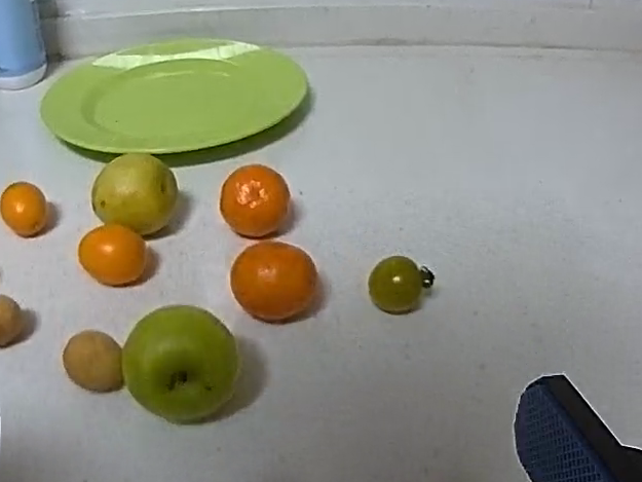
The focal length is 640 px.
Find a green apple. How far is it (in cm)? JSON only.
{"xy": [182, 362], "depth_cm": 24.6}
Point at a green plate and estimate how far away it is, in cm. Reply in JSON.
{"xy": [171, 98], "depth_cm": 54.2}
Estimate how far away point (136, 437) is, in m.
0.258
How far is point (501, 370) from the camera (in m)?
0.280
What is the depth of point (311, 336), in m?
0.308
